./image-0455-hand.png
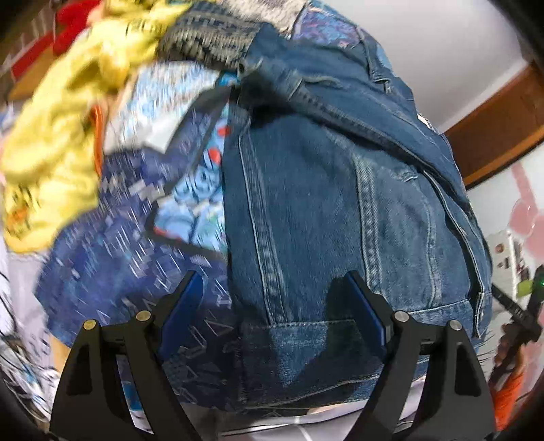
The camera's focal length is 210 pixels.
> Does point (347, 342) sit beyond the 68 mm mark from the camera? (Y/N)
Y
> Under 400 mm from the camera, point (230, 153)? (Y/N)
Y
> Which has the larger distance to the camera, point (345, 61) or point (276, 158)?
point (345, 61)
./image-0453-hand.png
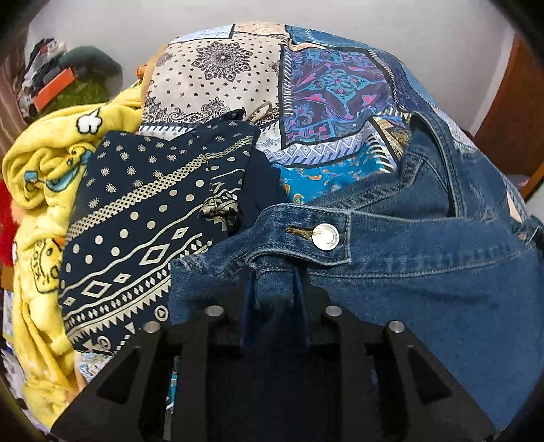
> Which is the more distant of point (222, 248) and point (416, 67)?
point (416, 67)
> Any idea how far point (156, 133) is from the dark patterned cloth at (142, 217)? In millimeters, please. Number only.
166
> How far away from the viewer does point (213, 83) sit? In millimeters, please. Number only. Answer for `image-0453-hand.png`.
282
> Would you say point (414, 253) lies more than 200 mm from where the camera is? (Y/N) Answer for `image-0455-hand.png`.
N
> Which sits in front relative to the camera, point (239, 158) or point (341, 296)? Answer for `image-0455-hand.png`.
point (341, 296)
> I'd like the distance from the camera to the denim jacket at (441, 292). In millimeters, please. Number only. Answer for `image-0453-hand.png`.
98
